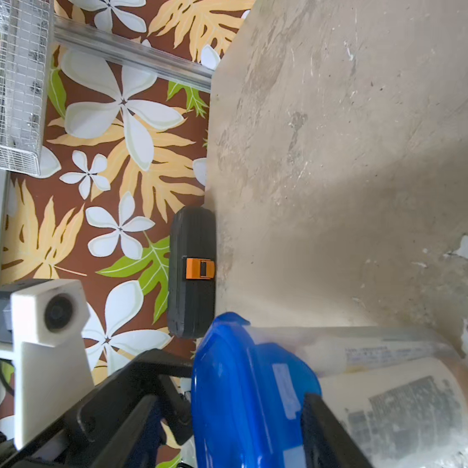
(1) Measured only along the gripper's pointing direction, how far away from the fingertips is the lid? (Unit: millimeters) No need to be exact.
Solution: Around 12 millimetres forward.
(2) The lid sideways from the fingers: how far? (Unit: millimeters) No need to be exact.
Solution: It's 9 millimetres to the right.
